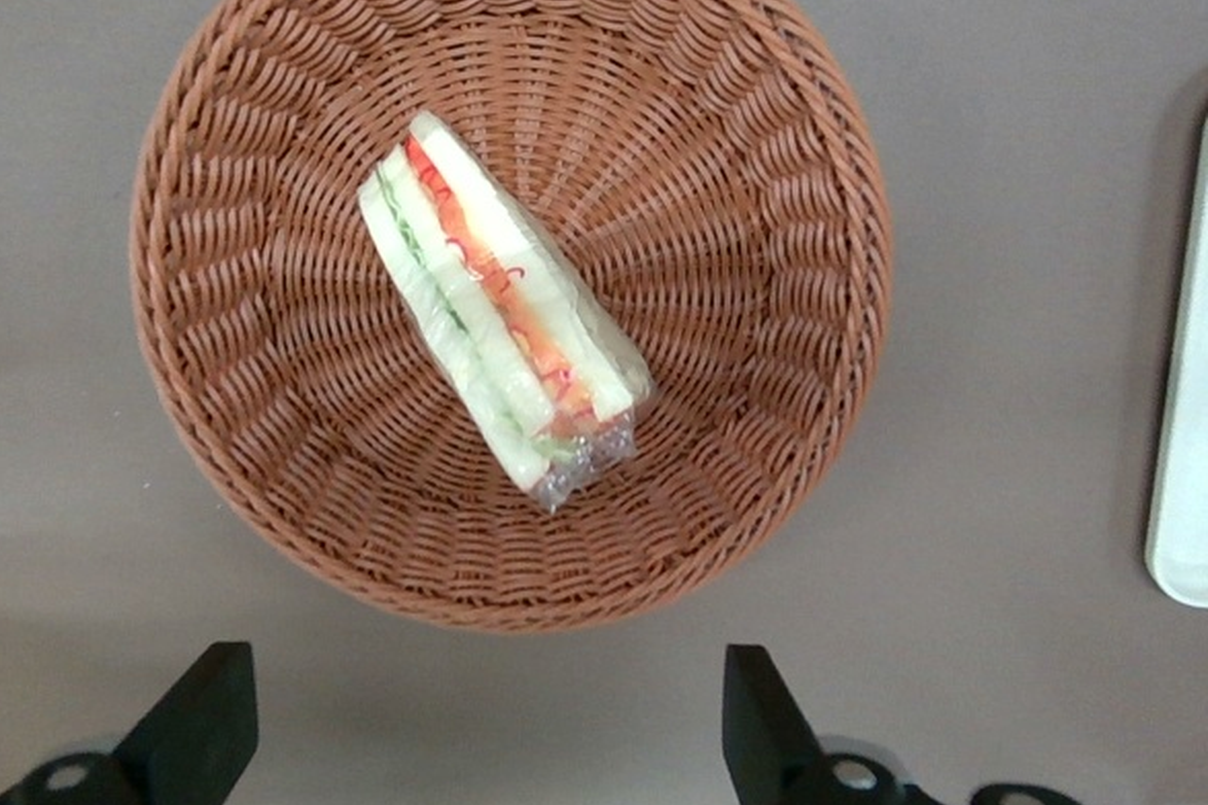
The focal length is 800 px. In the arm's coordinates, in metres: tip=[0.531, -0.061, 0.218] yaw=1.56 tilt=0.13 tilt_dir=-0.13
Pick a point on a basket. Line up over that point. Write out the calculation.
Basket: pixel (756, 120)
Spot straight below the gripper: (518, 486)
Offset right in the image ~ 0.090 m
Offset up in the image ~ 0.111 m
Image right, in the arm's axes = (cos(yaw), sin(yaw)) = (cos(1.56), sin(1.56)) = (0.011, 1.000)
Image up, in the arm's axes = (-sin(yaw), cos(yaw)) = (-1.000, 0.011)
Move = offset right * image right + offset up * image up = 0.090 * (0.011, 1.000) + 0.111 * (-1.000, 0.011) = (-0.110, 0.091) m
Goal = tip + move = (0.531, -0.061) + (-0.110, 0.091) = (0.421, 0.030) m
Length of the move = sqrt((-0.110)**2 + 0.091**2) = 0.143 m
Lined up to begin with (within 0.02 m)? 0.143 >= 0.02, so no
